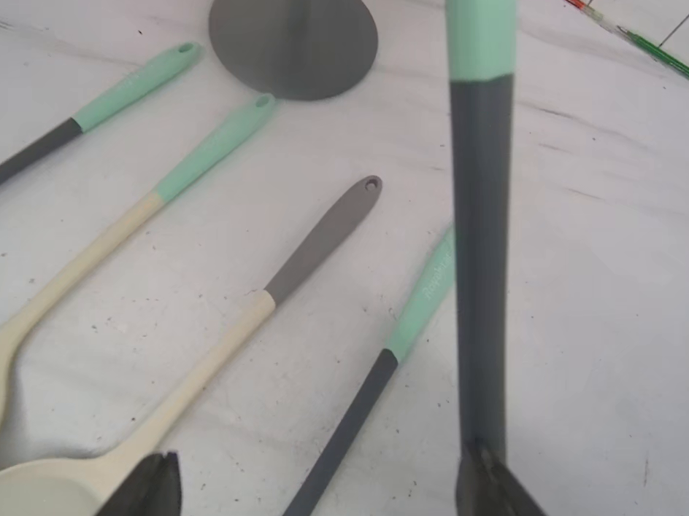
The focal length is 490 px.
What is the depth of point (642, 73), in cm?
44.5
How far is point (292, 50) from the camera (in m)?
0.40
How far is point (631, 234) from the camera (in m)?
0.36
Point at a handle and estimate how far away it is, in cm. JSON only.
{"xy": [167, 63], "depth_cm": 36.6}
